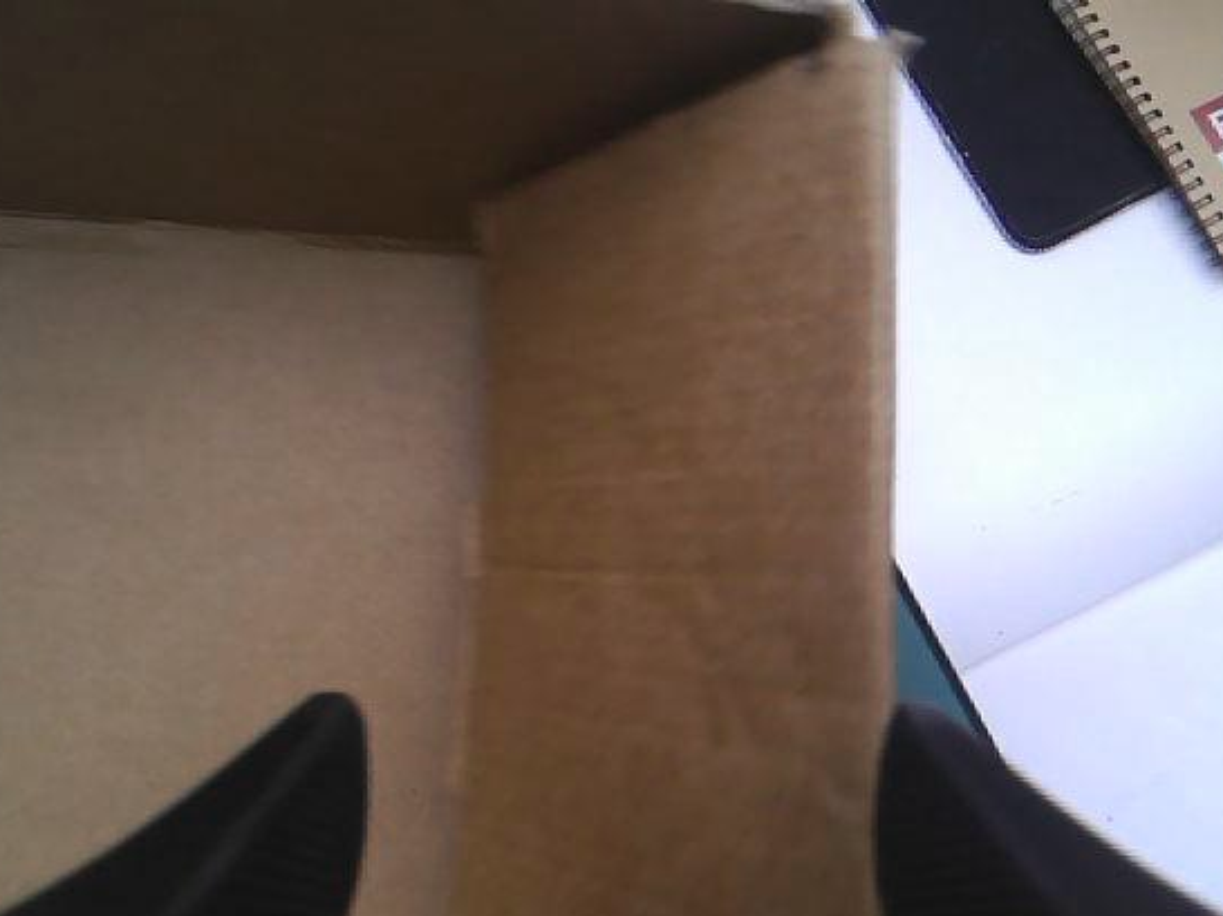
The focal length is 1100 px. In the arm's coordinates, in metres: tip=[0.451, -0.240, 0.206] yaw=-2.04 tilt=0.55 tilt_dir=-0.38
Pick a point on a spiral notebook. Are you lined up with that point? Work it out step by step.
Spiral notebook: at (1217, 110)
Going straight down, the gripper lands at: (649, 719)
Offset right in the picture ≈ 0.188 m
Offset up in the picture ≈ 0.204 m
Picture right, in the arm's axes = (cos(yaw), sin(yaw)) = (cos(-2.04), sin(-2.04)) = (-0.452, -0.892)
Picture up, in the arm's axes = (-sin(yaw), cos(yaw)) = (0.892, -0.452)
Move = offset right * picture right + offset up * picture up = 0.188 * (-0.452, -0.892) + 0.204 * (0.892, -0.452) = (0.097, -0.260) m
Target = tip + move = (0.451, -0.240) + (0.097, -0.260) = (0.548, -0.500) m
Length of the move = sqrt(0.097^2 + (-0.260)^2) = 0.278 m
Lined up (within 0.02 m)? 0.278 >= 0.02, so no
